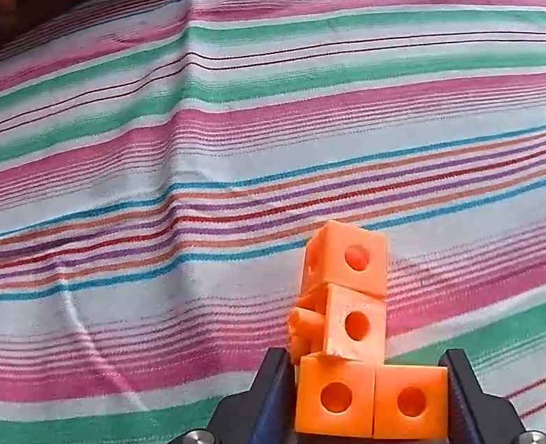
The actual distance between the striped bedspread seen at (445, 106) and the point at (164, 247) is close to 13.3 centimeters.
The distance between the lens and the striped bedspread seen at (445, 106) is 17.7 centimeters.
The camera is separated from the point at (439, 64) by 19.3 centimeters.
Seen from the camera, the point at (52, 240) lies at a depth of 15.5 centimeters.
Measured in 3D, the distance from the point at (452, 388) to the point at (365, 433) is 2.4 centimeters.
